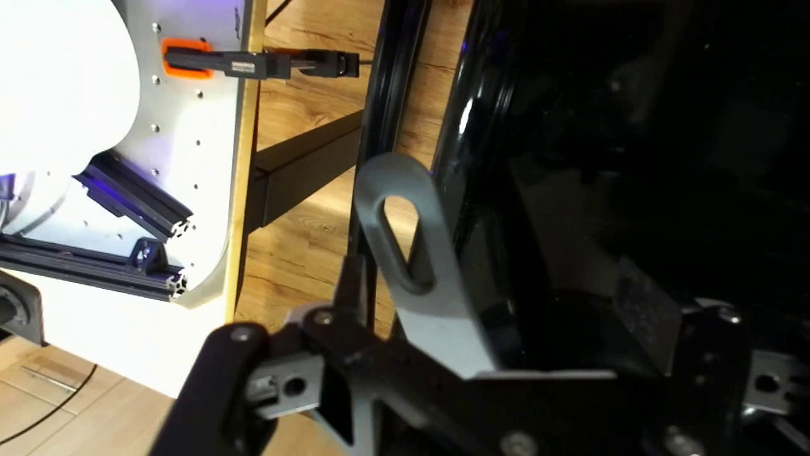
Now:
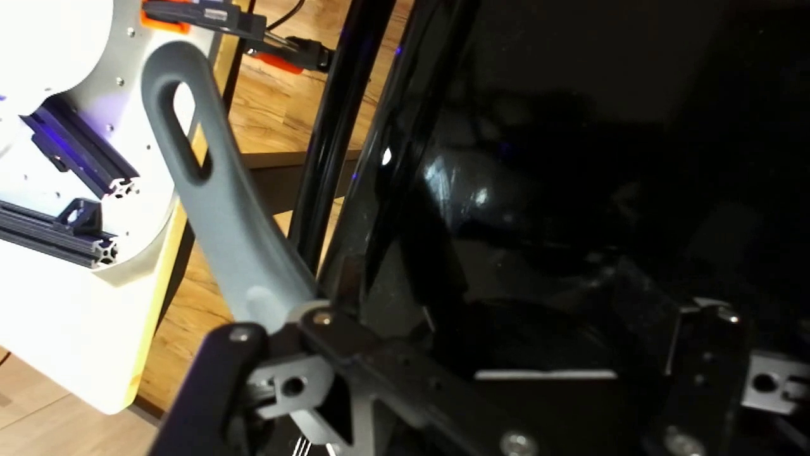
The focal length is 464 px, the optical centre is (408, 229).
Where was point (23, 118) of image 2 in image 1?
[75, 177]
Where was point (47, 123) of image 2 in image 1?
[98, 178]
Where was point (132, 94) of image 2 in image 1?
[170, 139]
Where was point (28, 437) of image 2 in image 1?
[116, 407]
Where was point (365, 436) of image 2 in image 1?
on the gripper
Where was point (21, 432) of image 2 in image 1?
[110, 404]
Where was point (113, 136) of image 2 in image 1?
[161, 180]
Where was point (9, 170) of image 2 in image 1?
[68, 218]
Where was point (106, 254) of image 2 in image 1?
[179, 286]
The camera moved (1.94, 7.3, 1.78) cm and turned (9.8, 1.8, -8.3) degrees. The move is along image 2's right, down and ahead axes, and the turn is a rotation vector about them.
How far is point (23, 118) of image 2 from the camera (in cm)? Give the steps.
Same point in image 1: (75, 177)
Lens distortion: small
Without the rotation = (75, 177) rotated by (-9.8, -1.8, 8.3) degrees = (63, 207)
Shift in y = 207 - 118 = 89 px
Pixels from centre = 207 - 229 = -22 px
Depth = (focal length * move down - pixels from centre * move ahead) / shift = (464 * 7.3 - (-22) * 1.78) / 89 = (3387.2 - (-39.16)) / 89 = 3426.36 / 89 = 38.5 cm
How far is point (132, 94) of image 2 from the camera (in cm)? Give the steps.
Same point in image 1: (170, 139)
Lens distortion: small
Without the rotation = (170, 139) rotated by (-9.8, -1.8, 8.3) degrees = (167, 184)
Shift in y = 184 - 94 = 90 px
Pixels from centre = 184 - 229 = -45 px
Depth = (focal length * move down - pixels from centre * move ahead) / shift = (464 * 7.3 - (-45) * 1.78) / 90 = (3387.2 - (-80.1)) / 90 = 3467.3 / 90 = 38.5 cm
